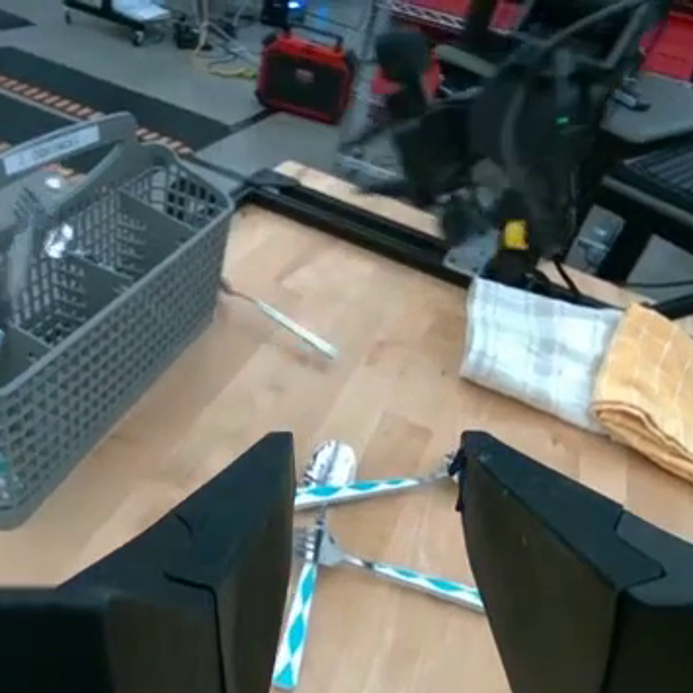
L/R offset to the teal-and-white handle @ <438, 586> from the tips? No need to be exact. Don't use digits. right eight centimetres
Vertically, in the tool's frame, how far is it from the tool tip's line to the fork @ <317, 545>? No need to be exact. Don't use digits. down twenty-three centimetres
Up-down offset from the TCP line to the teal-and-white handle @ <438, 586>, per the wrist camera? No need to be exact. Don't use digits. down twenty-five centimetres
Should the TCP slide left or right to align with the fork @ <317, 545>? left
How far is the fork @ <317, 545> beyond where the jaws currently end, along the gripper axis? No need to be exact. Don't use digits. twenty-nine centimetres
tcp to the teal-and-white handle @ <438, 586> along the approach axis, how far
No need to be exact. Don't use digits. twenty-seven centimetres
